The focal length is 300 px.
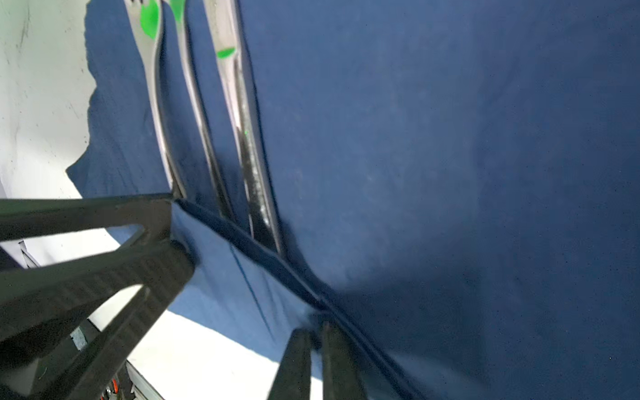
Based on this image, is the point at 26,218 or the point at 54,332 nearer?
the point at 26,218

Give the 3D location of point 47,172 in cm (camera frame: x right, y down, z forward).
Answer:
(-25.0, -2.4, 27.2)

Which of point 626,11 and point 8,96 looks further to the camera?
point 8,96

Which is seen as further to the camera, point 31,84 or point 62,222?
point 31,84

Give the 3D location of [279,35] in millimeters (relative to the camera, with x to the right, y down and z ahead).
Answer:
(-11, -40, 75)

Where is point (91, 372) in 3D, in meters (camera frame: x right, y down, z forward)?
(-0.070, 0.049, 0.097)

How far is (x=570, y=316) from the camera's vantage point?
6.0cm

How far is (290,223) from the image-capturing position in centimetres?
9.6

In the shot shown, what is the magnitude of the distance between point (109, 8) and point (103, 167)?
85 mm

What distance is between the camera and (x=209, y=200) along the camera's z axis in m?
0.120

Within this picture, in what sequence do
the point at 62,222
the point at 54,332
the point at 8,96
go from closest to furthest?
the point at 62,222 → the point at 54,332 → the point at 8,96

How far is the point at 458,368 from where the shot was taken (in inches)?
3.08

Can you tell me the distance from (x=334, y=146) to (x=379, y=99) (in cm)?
1.7

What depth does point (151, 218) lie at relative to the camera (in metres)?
0.119

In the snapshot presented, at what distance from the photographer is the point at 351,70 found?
0.067m

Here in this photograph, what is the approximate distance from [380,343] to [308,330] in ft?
0.068

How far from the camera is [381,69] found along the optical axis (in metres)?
0.063

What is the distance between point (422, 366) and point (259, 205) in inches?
2.44

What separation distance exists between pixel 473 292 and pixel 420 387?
3.4cm

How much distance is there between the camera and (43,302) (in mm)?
81

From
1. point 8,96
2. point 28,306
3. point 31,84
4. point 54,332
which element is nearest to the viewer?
point 28,306

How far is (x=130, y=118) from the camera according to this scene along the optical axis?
0.448 feet
